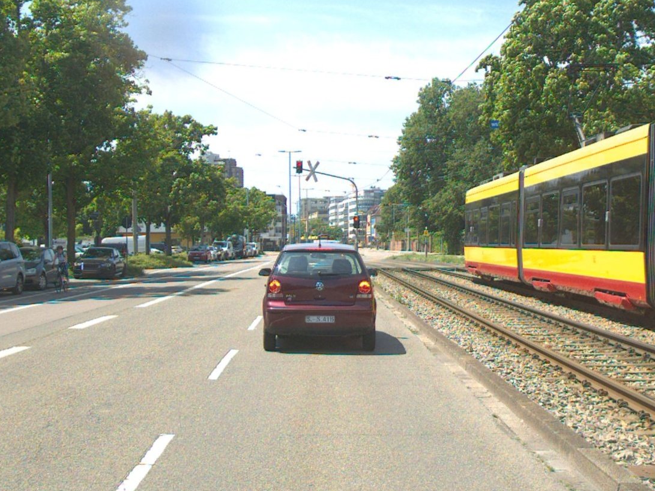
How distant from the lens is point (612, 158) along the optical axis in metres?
18.5

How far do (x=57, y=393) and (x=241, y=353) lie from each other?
4.01 metres

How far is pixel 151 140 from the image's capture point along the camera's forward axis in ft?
171

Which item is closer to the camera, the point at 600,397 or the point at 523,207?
the point at 600,397

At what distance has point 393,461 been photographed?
6.82 meters

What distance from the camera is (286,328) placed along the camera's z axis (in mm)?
13063

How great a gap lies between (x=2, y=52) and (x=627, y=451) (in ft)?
94.2

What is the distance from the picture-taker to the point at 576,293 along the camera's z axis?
23.1 m

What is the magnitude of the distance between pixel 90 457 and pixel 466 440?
2.84m

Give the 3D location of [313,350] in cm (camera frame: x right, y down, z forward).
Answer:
(-19, 140, 1362)

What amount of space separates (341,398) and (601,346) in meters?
6.36

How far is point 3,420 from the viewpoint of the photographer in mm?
8274

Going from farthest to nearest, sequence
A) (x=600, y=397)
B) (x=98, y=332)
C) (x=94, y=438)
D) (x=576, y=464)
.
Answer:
(x=98, y=332) → (x=600, y=397) → (x=94, y=438) → (x=576, y=464)

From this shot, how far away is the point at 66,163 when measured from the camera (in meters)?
48.7

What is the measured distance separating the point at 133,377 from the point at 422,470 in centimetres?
511

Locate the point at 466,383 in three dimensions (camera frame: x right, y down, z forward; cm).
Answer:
(152, 144, 1062)

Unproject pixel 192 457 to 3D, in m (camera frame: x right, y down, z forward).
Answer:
(-0.97, 1.46, 7.02)

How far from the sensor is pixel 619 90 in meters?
51.5

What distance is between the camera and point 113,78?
141 ft

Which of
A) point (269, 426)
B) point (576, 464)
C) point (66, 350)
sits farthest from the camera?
point (66, 350)

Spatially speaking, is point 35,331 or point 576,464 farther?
point 35,331

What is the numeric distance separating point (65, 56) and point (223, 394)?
32.8 m

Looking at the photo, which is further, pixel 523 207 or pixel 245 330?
pixel 523 207
